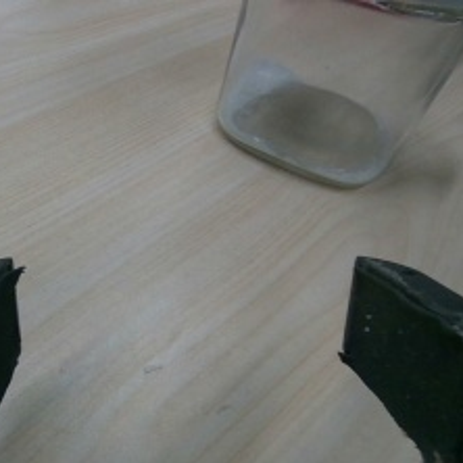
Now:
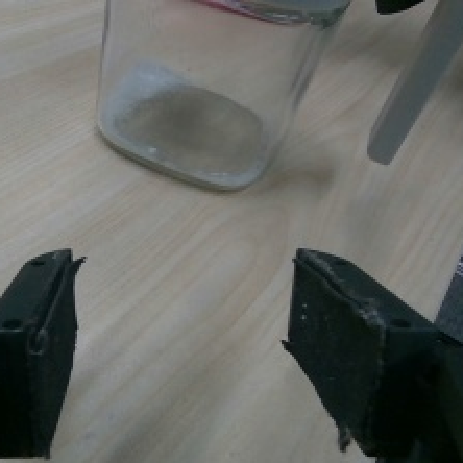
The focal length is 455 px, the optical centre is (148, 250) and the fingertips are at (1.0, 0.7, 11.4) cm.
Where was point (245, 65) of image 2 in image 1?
[374, 64]
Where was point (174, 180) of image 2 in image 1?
[293, 175]
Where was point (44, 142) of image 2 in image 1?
[169, 135]
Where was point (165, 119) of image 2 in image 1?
[283, 116]
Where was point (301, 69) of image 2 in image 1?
[440, 69]
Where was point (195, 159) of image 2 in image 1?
[313, 155]
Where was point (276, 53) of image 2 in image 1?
[410, 51]
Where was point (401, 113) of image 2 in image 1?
out of view
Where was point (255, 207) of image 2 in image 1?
[375, 205]
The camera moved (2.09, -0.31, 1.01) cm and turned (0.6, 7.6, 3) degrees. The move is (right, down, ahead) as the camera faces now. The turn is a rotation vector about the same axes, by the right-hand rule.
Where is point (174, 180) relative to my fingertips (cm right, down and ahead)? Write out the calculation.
Same point in image 1: (293, 175)
Lens distortion: small
Corrected for the turn = (293, 175) rotated by (-0.6, -7.6, -3) degrees = (225, 177)
Disparity in x = 225 − 174 = 51 px
Pixels from centre = 225 − 148 = 77 px
Depth = (focal length × move right − pixels from centre × move ahead) / disparity = (455 × 2.09 − 77 × 1.01) / 51 = (950.95 − 77.77) / 51 = 873.18 / 51 = 17.1 cm
Right of the camera = (x − centre x) × depth / focal length = (174 − 148) × 17.1 / 455 = 1.0 cm
Down from the camera = (y − centre y) × depth / focal length = (180 − 250) × 17.1 / 455 = -2.6 cm
From the fingertips = (right, down, depth) − fingertips = (1.0, -2.6, 17.1) − (1.0, 0.7, 11.4) = (0.0, -3.3, 5.7) cm
Would the fingertips close on that exact spot? no
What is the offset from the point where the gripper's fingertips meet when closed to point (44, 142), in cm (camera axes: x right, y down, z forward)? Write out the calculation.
Same point in image 1: (169, 135)
Lens distortion: small
Corrected for the turn = (169, 135) rotated by (-0.6, -7.6, -3) degrees = (103, 140)
Disparity in x = 103 − 44 = 59 px
Pixels from centre = 103 − 148 = -45 px
Depth = (focal length × move right − pixels from centre × move ahead) / disparity = (455 × 2.09 − (-45) × 1.01) / 59 = (950.95 − (-45.45)) / 59 = 996.4 / 59 = 16.9 cm
Right of the camera = (x − centre x) × depth / focal length = (44 − 148) × 16.9 / 455 = -3.9 cm
Down from the camera = (y − centre y) × depth / focal length = (142 − 250) × 16.9 / 455 = -4.0 cm
From the fingertips = (right, down, depth) − fingertips = (-3.9, -4.0, 16.9) − (1.0, 0.7, 11.4) = (-4.9, -4.7, 5.5) cm
Would the fingertips close on that exact spot? no
